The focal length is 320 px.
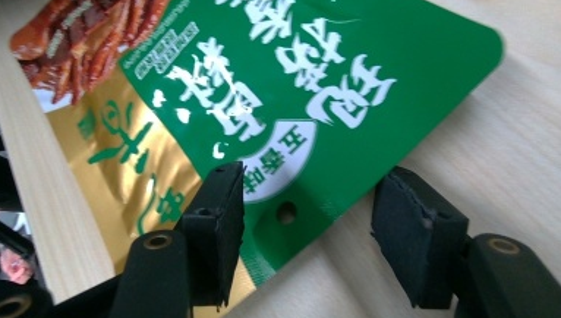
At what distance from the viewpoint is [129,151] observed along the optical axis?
0.497 ft

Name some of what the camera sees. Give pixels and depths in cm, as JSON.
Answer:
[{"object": "pouch", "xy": [298, 82], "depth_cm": 12.2}]

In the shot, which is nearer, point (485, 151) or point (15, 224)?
point (485, 151)

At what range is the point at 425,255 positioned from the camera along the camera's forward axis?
0.224 feet

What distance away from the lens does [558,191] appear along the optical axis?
94 millimetres

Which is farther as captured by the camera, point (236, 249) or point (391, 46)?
point (391, 46)

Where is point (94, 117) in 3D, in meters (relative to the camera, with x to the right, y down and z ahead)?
(-0.098, -0.022, 0.166)

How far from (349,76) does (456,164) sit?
0.154 ft

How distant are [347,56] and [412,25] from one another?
0.93 inches

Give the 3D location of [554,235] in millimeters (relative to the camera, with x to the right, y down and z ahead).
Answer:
(79, 22, 92)

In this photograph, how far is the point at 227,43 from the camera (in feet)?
0.449

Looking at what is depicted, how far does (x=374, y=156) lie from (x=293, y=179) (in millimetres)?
29

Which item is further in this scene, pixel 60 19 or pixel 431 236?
pixel 60 19

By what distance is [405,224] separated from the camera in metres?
0.076

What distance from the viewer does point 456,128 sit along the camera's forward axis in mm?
107

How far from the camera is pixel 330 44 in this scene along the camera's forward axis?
0.120 m

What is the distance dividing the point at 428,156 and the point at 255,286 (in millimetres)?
71

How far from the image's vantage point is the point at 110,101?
0.161m
